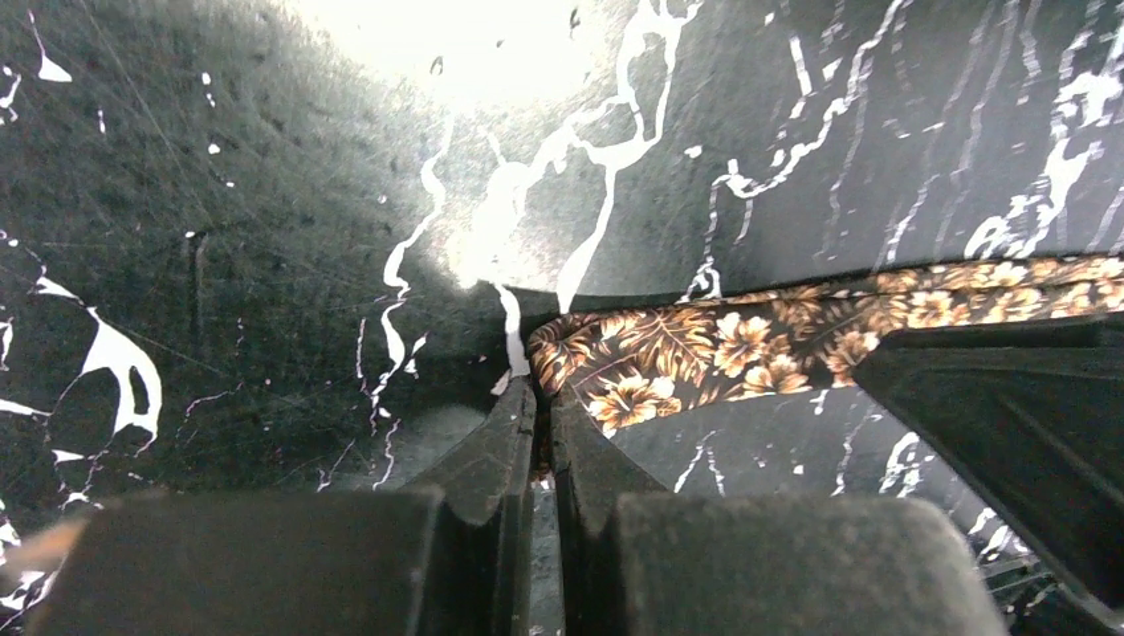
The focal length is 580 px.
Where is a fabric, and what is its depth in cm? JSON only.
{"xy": [650, 363], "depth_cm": 15.8}
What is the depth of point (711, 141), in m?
0.159
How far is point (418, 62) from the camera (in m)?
0.119
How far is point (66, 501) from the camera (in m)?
0.121
